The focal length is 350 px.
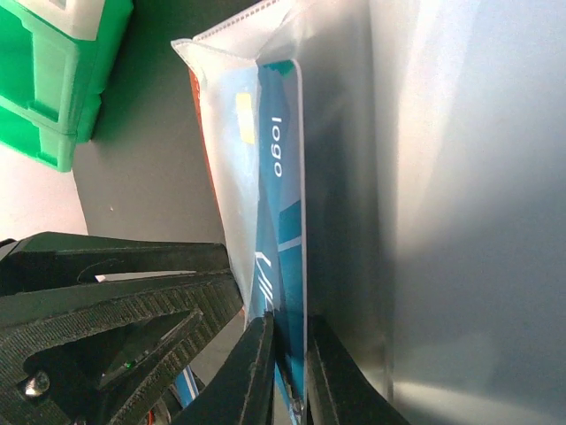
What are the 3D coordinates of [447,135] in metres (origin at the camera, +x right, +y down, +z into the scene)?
(0.030, -0.014, 0.060)

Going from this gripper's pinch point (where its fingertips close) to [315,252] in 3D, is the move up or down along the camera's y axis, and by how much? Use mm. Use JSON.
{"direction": "up", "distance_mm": 22}

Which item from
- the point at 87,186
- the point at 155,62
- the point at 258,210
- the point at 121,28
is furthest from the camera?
the point at 87,186

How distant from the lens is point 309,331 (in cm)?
8.1

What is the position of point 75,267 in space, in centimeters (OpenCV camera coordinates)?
(-7.9, 2.1, 13.4)

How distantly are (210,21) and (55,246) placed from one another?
101 mm

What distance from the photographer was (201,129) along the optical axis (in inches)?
5.27

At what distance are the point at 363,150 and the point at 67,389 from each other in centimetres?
11.4

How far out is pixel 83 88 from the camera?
0.677 ft

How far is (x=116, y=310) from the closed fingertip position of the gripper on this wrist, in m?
0.053

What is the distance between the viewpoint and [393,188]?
0.238 feet

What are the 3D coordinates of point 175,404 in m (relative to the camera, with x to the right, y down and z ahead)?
(-0.087, 0.159, 0.287)

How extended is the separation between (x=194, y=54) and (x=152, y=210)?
0.445 ft

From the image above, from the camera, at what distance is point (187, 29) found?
13.1cm

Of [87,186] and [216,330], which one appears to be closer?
[216,330]

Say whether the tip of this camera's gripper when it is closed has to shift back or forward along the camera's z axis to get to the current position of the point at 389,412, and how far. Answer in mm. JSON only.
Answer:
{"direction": "back", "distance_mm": 45}

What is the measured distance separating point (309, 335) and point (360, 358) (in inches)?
0.91

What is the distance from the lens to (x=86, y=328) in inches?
3.92

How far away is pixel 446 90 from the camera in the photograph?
0.059 m

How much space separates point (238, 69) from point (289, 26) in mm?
18

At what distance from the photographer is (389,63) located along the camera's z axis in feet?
0.216

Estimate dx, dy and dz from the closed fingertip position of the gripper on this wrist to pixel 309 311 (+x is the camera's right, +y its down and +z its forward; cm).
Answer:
(0.6, -0.3, 1.1)

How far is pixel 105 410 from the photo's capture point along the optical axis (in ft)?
0.373

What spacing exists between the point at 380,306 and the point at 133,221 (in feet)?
0.791

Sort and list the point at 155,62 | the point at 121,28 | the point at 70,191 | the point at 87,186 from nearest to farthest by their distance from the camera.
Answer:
1. the point at 155,62
2. the point at 121,28
3. the point at 87,186
4. the point at 70,191

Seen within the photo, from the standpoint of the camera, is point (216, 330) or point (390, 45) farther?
point (216, 330)

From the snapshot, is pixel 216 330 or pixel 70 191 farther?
pixel 70 191
